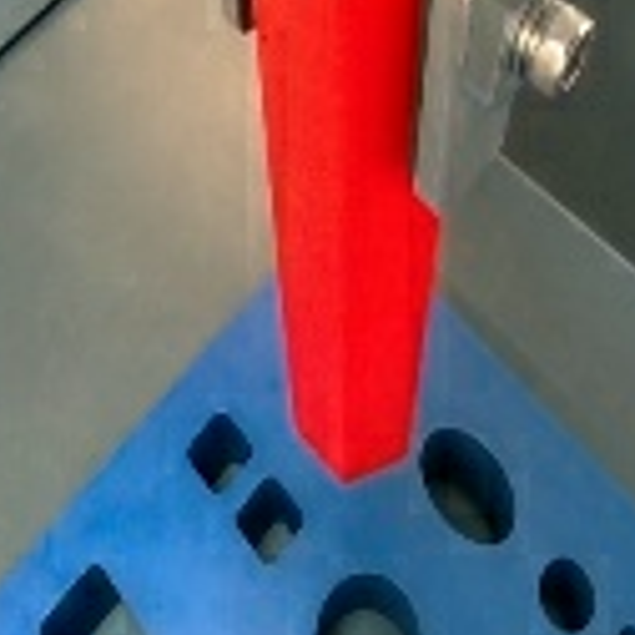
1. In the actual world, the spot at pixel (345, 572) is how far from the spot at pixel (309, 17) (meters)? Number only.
0.242
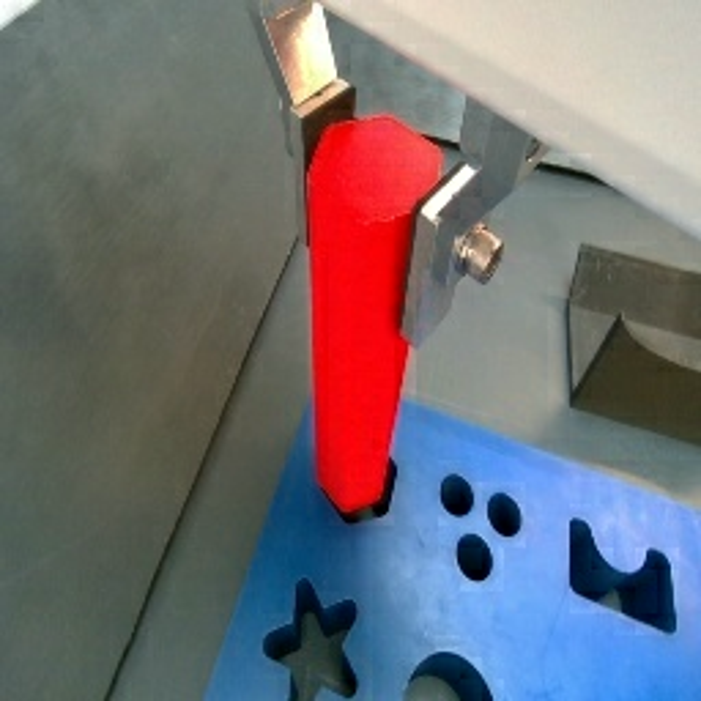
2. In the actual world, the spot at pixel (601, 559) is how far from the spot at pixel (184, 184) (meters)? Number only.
0.314
